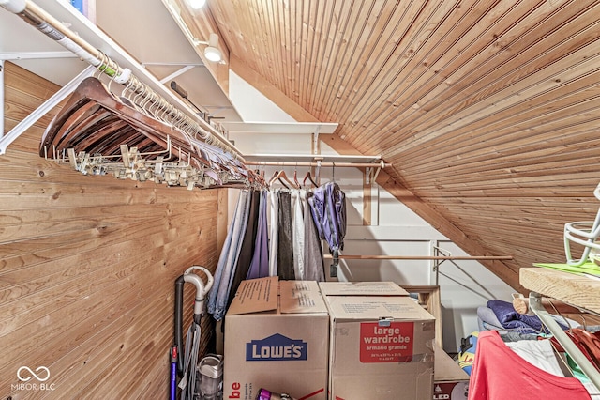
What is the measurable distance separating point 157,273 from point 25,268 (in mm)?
618

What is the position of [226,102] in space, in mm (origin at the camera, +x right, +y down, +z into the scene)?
(-425, -560, 1521)

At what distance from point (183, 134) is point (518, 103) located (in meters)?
1.09

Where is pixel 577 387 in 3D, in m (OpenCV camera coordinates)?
(0.58, 0.39, 0.55)

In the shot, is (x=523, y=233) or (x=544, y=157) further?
(x=523, y=233)

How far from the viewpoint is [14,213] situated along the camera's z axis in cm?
58

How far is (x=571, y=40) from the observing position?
2.17 feet

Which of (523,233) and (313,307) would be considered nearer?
(313,307)

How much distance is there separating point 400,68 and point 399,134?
0.60 m

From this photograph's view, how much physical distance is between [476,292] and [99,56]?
10.2 feet

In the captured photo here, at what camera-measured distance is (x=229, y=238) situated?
1714 millimetres

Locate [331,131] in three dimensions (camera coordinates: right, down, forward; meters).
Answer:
(0.26, -0.57, 2.20)

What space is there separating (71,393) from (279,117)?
2.23 m

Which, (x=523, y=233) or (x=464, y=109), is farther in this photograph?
(x=523, y=233)

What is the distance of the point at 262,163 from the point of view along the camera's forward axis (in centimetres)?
205

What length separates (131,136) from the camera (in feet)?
1.99

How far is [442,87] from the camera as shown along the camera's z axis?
107cm

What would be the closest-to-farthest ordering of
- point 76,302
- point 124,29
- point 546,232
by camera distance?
1. point 76,302
2. point 124,29
3. point 546,232

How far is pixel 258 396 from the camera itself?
1188 mm

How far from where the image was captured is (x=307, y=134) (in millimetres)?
2459

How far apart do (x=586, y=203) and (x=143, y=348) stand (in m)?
1.97

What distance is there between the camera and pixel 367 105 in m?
1.59

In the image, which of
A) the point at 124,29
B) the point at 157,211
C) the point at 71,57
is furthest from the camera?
the point at 157,211
